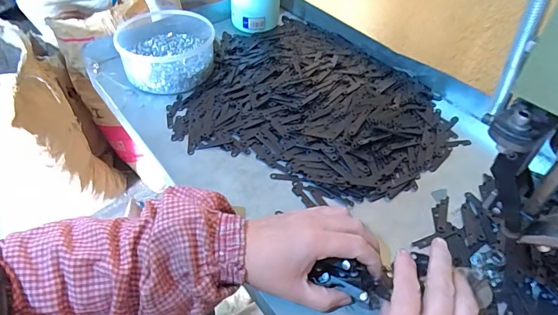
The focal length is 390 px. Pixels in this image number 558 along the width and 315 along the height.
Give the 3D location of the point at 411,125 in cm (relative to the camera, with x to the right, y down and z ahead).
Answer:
(17.7, -4.3, 53.0)

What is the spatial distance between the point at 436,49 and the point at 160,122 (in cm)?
112.7

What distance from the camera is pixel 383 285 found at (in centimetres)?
36.7

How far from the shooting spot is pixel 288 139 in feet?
1.66

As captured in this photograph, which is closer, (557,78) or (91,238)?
(557,78)

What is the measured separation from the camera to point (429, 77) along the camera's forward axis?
1.987 ft

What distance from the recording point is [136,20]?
2.056 ft

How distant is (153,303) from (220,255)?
0.07 m

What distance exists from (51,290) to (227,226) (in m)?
0.16

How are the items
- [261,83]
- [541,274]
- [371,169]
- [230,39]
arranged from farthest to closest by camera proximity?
[230,39] > [261,83] > [371,169] > [541,274]

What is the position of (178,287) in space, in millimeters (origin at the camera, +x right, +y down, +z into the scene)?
(-89, 114, 343)

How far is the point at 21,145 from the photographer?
103.2 cm

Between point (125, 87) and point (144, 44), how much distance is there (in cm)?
8.2

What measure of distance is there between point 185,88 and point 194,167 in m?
0.16

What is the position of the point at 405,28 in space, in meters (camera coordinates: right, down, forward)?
(0.471, -0.479, 1.447)

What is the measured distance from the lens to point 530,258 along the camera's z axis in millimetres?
401

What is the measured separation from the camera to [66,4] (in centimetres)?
129.7

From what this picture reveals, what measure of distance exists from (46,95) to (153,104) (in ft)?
2.12

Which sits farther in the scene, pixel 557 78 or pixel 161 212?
pixel 161 212

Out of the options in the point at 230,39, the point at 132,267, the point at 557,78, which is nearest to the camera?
the point at 557,78

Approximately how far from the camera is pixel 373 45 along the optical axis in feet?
2.18

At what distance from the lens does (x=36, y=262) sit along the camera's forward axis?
0.33m

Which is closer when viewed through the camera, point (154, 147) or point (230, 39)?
point (154, 147)
